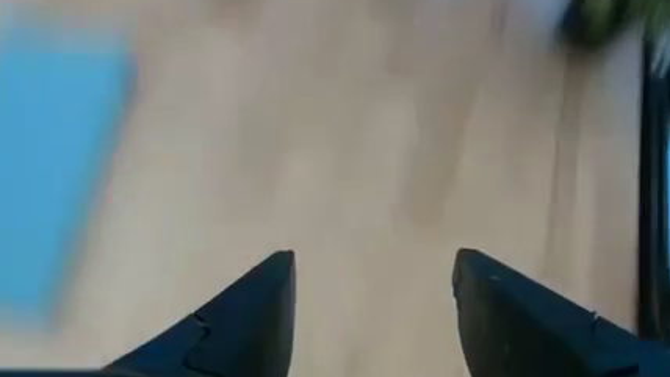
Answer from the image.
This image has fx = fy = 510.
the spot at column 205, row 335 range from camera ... 7 centimetres
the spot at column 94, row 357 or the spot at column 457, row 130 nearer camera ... The spot at column 94, row 357
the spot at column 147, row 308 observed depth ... 35 centimetres
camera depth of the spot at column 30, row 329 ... 32 centimetres
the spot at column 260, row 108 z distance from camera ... 44 centimetres
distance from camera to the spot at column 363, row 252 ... 41 centimetres
